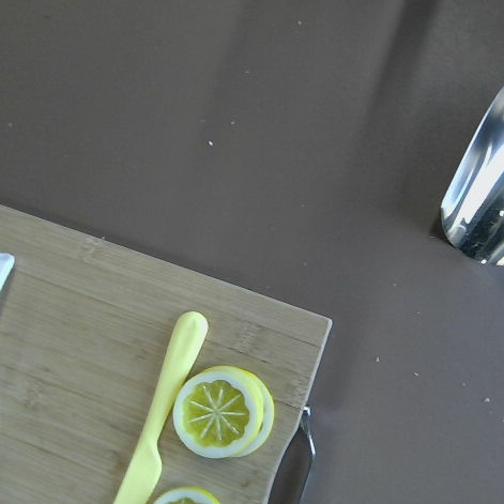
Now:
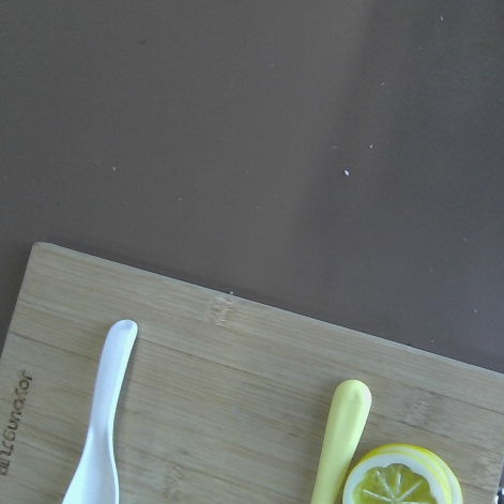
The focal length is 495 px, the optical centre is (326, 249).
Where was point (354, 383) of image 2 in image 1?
[193, 314]
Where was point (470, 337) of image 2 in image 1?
[298, 285]
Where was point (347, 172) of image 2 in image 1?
[211, 143]
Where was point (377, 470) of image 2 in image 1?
[203, 385]
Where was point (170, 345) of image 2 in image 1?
[42, 277]
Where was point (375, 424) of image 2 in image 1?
[210, 350]
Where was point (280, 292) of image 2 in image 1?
[145, 240]
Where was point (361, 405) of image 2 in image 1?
[196, 332]
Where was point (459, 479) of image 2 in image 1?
[273, 397]
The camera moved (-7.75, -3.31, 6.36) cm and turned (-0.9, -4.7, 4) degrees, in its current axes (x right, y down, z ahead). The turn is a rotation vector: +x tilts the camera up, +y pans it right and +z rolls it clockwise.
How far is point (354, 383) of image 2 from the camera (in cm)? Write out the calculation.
In image 1: (193, 314)
Lens distortion: small
Corrected for the turn = (193, 314) rotated by (0.9, 4.7, -4) degrees = (240, 313)
Disparity in x = 240 − 354 = -114 px
Pixels from centre = 240 − 326 = -86 px
Depth = (focal length × move right − pixels from centre × move ahead) / disparity = (495 × (-7.75) − (-86) × 6.36) / (-114) = (-3836.25 − (-546.96)) / (-114) = -3289.29 / (-114) = 28.9 cm
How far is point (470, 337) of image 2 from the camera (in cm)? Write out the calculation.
In image 1: (298, 285)
Lens distortion: small
Corrected for the turn = (298, 285) rotated by (0.9, 4.7, -4) degrees = (341, 278)
Disparity in x = 341 − 470 = -129 px
Pixels from centre = 341 − 326 = 15 px
Depth = (focal length × move right − pixels from centre × move ahead) / disparity = (495 × (-7.75) − 15 × 6.36) / (-129) = (-3836.25 − 95.4) / (-129) = -3931.65 / (-129) = 30.5 cm
